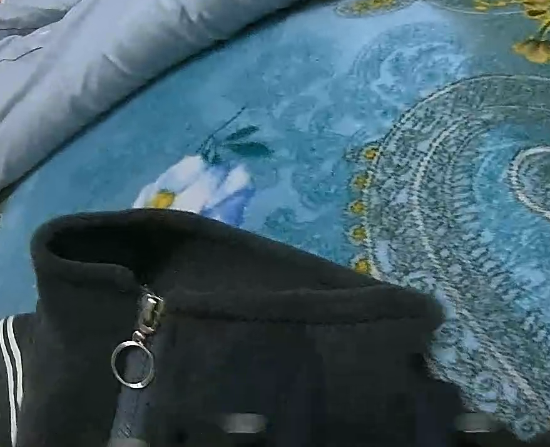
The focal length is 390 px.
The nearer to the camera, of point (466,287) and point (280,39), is point (466,287).
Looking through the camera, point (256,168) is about 21.2 cm away.
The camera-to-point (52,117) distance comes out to 37.1 cm.
